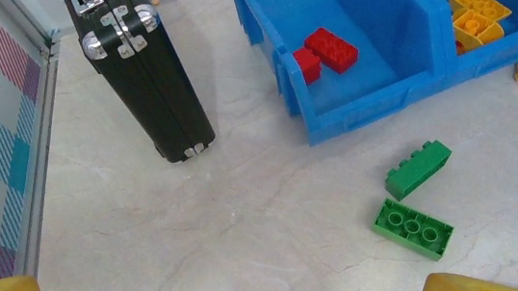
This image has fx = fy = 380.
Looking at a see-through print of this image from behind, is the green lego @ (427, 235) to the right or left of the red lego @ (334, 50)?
left
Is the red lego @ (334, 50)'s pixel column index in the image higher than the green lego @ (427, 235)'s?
no
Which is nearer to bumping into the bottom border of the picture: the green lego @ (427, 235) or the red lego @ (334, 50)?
the green lego
